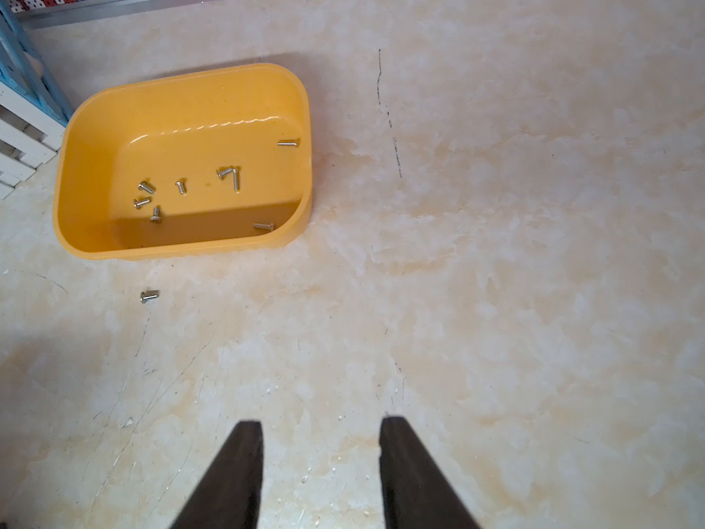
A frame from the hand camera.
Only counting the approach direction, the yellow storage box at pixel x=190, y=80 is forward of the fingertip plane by 0.314 m.
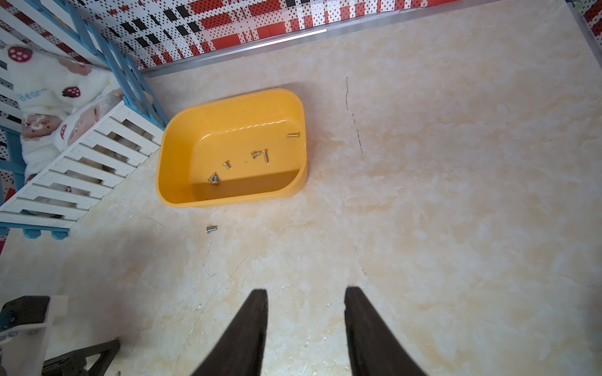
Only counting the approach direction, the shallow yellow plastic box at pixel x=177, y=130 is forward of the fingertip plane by 0.308 m.
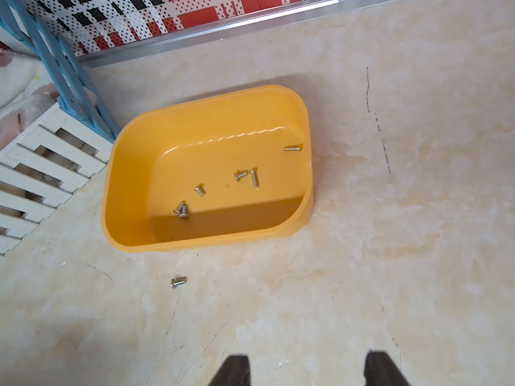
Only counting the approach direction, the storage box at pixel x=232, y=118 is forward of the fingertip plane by 0.333 m.
